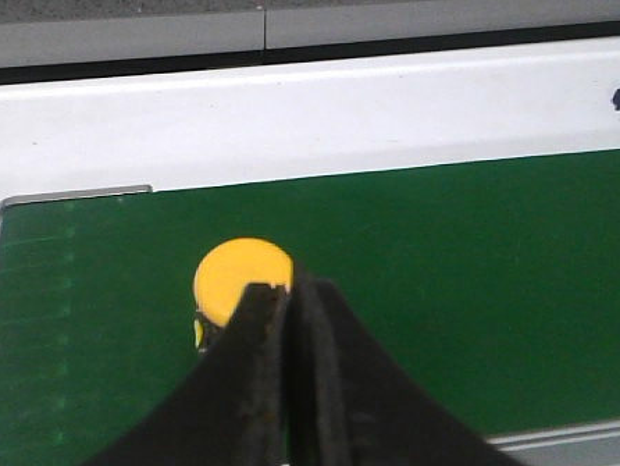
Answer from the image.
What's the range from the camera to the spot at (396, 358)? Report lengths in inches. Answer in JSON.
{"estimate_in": 12.5}
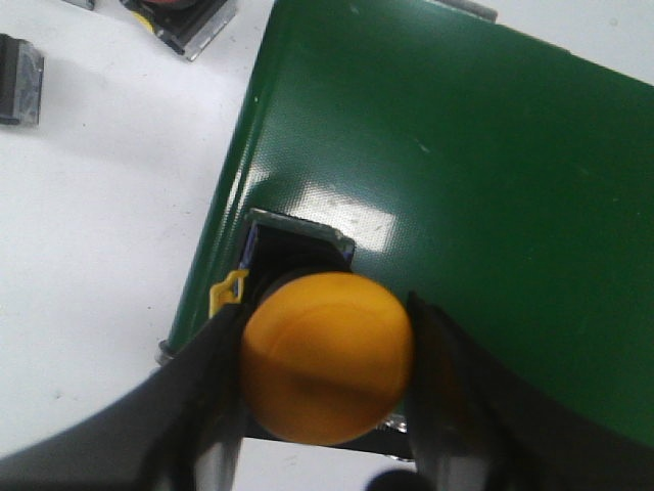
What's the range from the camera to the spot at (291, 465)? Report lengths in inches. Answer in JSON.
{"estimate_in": 10.2}
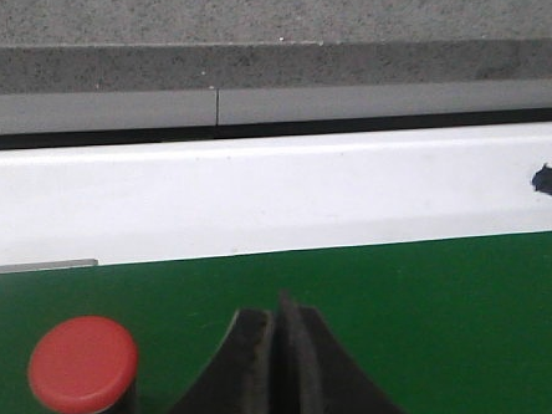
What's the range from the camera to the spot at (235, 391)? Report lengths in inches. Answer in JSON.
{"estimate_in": 3.4}
